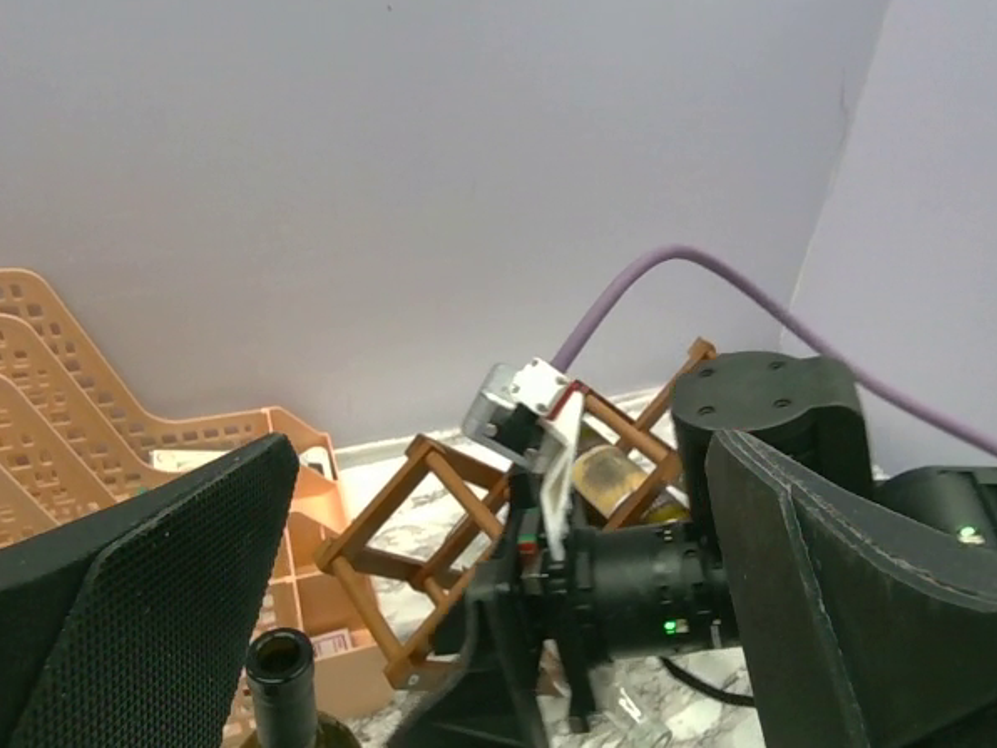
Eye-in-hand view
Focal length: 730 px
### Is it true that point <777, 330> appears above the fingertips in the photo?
Yes.

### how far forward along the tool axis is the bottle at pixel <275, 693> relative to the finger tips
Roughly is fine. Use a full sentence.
Along the tool axis, the bottle at pixel <275, 693> sits beyond the tool tip by 1 cm.

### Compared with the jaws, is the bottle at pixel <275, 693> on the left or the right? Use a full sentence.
To reach the bottle at pixel <275, 693>, the hand has to go left.

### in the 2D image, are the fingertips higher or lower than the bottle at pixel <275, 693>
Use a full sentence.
In the 2D image, the fingertips appear higher than the bottle at pixel <275, 693>.

